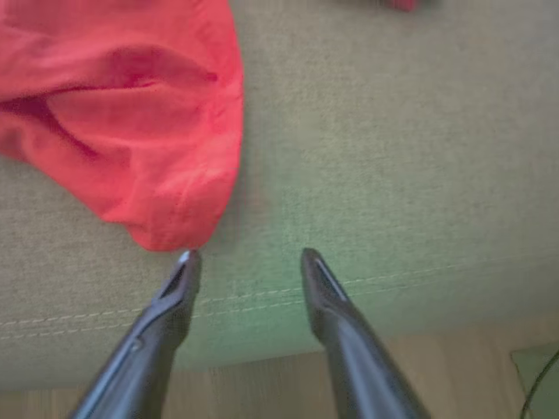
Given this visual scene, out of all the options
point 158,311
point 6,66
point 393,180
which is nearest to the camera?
point 158,311

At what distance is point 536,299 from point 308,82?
0.625 ft

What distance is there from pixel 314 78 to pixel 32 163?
0.456 ft

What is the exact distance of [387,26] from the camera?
6.73 inches

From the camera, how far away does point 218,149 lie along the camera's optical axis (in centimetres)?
12.5

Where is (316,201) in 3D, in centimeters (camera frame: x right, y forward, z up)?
(1.8, 14.4, 0.4)

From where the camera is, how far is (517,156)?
6.66 inches

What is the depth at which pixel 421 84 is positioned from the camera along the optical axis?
0.553 feet

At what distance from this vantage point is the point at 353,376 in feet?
0.212

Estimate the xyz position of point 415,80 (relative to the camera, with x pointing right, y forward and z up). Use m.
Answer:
(0.073, 0.168, 0.070)

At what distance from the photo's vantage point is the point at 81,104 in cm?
11.3

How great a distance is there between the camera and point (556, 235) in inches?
6.61

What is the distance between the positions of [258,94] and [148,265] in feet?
0.328

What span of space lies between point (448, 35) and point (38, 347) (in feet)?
0.888

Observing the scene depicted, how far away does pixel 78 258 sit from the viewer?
4.72 inches

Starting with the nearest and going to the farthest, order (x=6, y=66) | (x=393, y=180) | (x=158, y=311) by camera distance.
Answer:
(x=158, y=311) → (x=6, y=66) → (x=393, y=180)

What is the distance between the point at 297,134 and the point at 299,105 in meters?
0.016

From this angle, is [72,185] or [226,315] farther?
[226,315]

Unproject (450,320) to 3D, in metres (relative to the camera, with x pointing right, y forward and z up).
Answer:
(0.099, 0.172, -0.064)

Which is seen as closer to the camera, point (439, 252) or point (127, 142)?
point (127, 142)

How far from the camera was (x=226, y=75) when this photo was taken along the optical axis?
0.449 ft

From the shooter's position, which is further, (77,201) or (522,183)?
(522,183)

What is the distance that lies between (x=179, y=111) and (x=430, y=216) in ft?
0.433
